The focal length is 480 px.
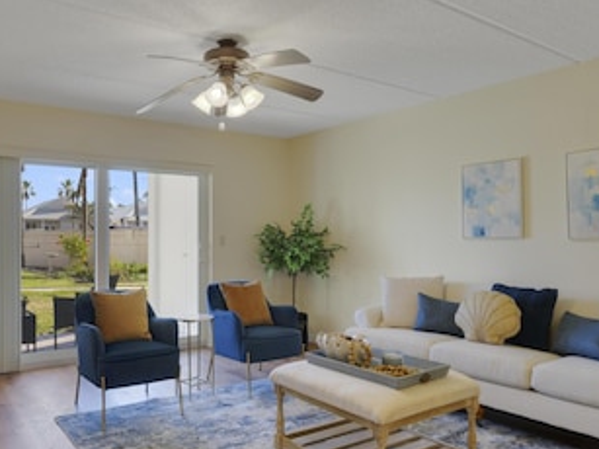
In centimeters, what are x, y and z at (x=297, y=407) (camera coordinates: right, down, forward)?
(-5, 137, 361)

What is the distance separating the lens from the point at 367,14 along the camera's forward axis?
9.71ft

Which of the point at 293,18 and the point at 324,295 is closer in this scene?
the point at 293,18

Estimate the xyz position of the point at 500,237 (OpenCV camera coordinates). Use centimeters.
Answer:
(160, 12, 439)

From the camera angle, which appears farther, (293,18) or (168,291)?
(168,291)

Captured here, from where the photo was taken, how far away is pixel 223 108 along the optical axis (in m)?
3.04

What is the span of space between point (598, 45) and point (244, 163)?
3.50 meters

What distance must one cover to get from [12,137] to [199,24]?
2.45 metres

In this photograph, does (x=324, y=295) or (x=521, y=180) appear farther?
(x=324, y=295)

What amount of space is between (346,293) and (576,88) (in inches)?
111

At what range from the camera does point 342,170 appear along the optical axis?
5728 mm

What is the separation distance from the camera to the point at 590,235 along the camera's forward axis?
12.9 feet

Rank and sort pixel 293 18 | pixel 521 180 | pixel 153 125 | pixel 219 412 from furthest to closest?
1. pixel 153 125
2. pixel 521 180
3. pixel 219 412
4. pixel 293 18

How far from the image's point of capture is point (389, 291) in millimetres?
4534

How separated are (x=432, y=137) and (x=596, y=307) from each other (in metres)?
1.95

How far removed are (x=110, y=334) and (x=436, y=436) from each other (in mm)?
2306

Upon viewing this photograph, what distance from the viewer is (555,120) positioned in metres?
4.16

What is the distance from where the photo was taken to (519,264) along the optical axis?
14.1ft

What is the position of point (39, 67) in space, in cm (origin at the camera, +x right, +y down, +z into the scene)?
(-196, -118, 338)

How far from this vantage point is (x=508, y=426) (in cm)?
357

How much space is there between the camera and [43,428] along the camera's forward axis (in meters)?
2.95

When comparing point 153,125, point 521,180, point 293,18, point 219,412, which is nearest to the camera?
point 293,18

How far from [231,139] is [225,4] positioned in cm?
318
